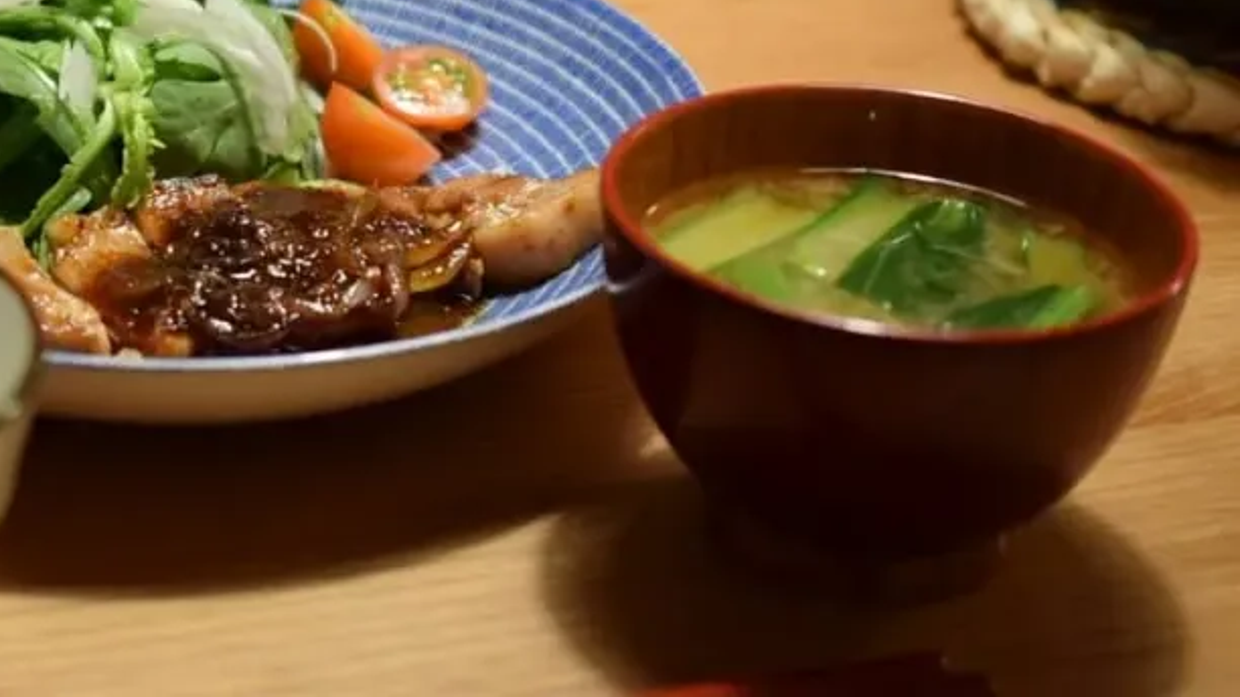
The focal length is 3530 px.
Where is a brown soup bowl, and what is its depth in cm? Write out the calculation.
Location: (870, 390)
Edge pixels: (614, 308), (1153, 369)
Size in pixels = √((1153 - 614)² + (369 - 308)²) = 542 px
Real size ≈ 9.9 cm
Depth = focal length · real size / size in pixels = 3530 · 9.9 / 542 = 64.5 cm
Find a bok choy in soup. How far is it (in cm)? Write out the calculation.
Location: (890, 252)
Edge pixels: (647, 219), (1121, 284)
Size in pixels = √((1121 - 647)² + (284 - 219)²) = 478 px
Real size ≈ 9.1 cm
Depth = focal length · real size / size in pixels = 3530 · 9.1 / 478 = 67.2 cm
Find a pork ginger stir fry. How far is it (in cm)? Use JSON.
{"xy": [234, 248], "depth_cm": 72.0}
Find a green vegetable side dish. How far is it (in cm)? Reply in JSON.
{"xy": [65, 57], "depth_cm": 79.2}
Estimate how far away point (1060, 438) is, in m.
0.631
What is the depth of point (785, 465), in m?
0.640
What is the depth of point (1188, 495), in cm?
70.4
